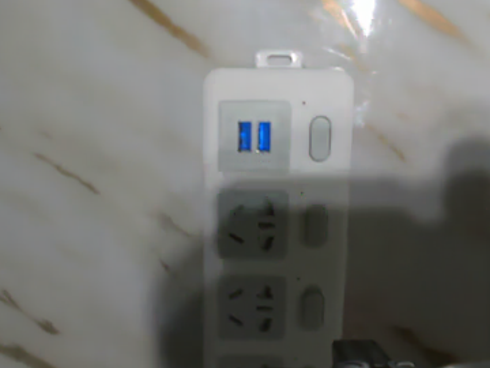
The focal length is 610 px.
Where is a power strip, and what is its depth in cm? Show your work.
Location: (278, 105)
Edge pixels: (204, 220), (346, 220)
Size in the image = 346 - 204 = 142 px
Actual size ~ 6.8 cm
Depth = focal length * actual size / size in the image = 610 * 6.8 / 142 = 29.2 cm
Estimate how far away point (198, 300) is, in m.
0.34
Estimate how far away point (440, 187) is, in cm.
31.5
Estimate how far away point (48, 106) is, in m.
0.32
